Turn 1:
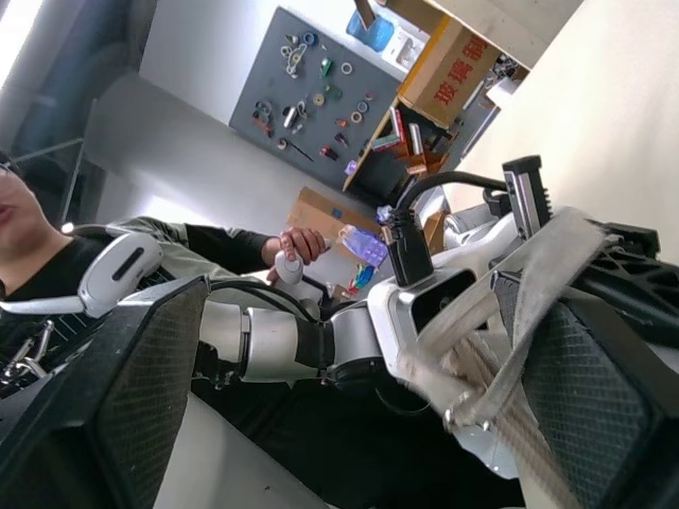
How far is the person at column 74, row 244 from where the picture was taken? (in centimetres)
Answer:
71.8 cm.
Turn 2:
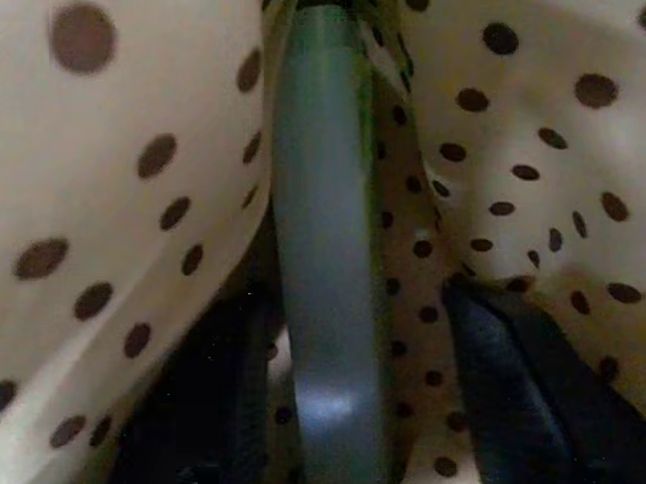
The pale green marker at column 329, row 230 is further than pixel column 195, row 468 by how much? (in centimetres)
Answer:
2.8 cm.
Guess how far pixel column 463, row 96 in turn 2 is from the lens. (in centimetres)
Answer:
7.9 cm.
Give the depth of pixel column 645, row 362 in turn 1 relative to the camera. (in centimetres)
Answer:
6.1 cm.
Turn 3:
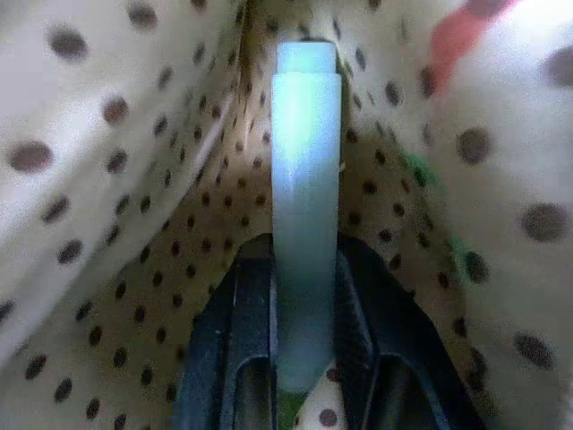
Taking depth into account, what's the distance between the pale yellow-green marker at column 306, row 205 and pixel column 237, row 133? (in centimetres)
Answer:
5.8 cm.
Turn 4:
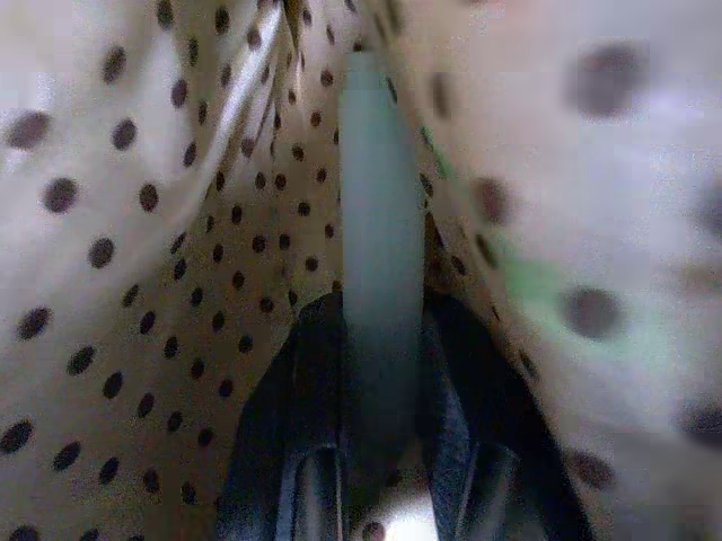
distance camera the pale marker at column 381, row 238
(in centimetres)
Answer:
7.4 cm.
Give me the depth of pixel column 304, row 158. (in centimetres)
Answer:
11.3 cm.
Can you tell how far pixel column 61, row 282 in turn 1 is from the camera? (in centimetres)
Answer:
67.7 cm.
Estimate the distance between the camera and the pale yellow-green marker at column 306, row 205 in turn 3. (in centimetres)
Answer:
7.9 cm.
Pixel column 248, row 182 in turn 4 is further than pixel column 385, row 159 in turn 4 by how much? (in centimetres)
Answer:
3.0 cm.
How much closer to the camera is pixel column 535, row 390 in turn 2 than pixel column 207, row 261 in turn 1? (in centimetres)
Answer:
77.9 cm.
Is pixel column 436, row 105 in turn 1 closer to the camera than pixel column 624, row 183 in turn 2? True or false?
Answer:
False.
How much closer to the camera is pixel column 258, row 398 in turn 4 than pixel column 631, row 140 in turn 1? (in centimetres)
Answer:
26.0 cm.
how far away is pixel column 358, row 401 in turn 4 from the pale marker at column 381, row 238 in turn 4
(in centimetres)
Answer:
2.9 cm.
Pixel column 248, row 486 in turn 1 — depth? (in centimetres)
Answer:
25.0 cm.
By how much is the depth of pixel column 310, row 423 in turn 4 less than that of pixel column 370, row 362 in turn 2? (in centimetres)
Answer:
3.1 cm.
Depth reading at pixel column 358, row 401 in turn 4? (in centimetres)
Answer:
7.7 cm.
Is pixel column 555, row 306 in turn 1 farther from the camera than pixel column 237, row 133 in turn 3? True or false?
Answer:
False.
